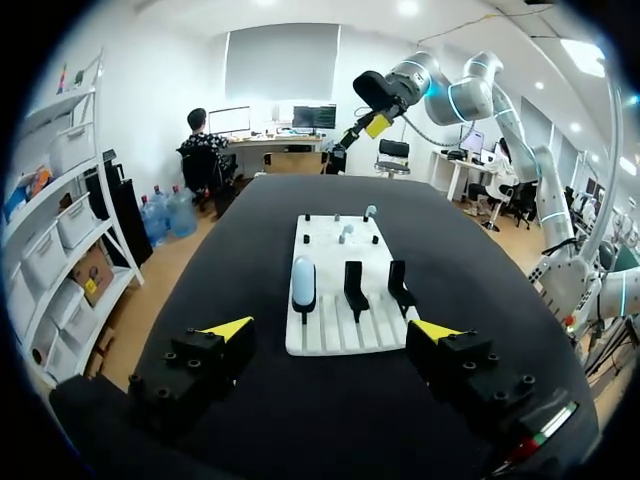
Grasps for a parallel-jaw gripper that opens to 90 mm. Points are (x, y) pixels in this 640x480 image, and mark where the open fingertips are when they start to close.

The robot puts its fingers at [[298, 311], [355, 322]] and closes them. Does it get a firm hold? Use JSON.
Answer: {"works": false, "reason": "finger_hits_object"}

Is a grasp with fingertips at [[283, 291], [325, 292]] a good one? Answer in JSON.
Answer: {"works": true}

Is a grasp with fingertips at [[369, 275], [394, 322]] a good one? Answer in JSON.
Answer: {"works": false, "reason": "misses"}

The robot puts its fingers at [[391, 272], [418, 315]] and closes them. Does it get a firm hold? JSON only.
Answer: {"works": true}

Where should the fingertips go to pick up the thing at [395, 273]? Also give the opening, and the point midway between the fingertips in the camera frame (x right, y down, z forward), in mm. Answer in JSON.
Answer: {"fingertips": [[388, 272], [415, 317]], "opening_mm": 82, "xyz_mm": [91, 63, 255]}

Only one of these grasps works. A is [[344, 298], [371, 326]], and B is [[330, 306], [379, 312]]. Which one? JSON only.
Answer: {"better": "B", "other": "finger_hits_object"}

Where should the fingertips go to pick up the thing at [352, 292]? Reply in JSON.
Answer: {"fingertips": [[335, 297], [370, 295]]}

